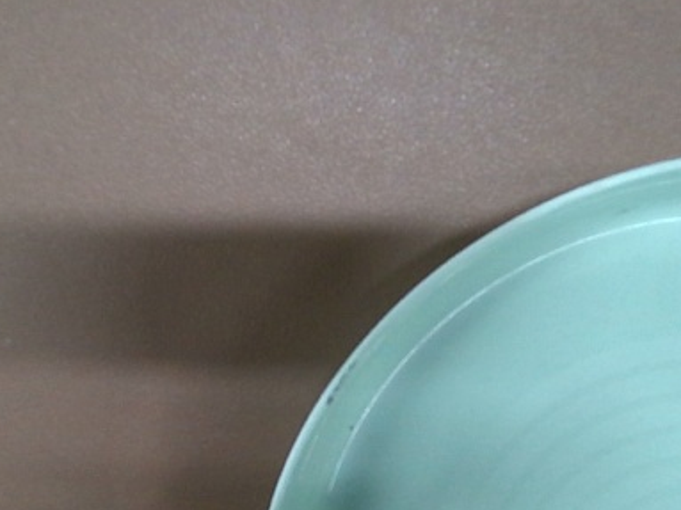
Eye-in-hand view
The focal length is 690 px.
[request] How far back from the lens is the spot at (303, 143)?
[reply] 13.9 cm
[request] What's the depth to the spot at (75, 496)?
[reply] 14.4 cm
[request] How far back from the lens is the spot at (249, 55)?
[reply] 13.7 cm
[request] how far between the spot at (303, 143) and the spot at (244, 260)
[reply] 2.6 cm
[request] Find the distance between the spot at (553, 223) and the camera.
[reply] 13.1 cm
